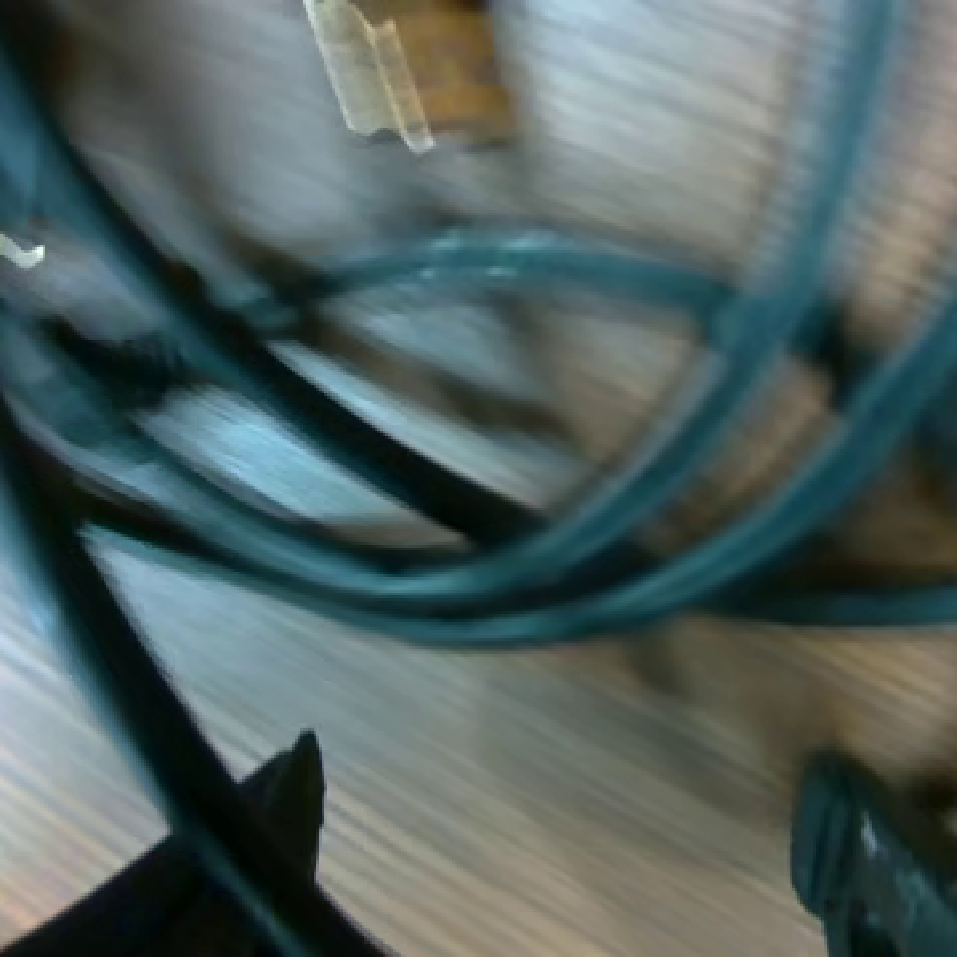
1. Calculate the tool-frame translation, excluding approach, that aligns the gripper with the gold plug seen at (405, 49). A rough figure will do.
1 in left, then 3 in up.
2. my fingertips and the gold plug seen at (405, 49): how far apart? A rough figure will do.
Around 3 in.
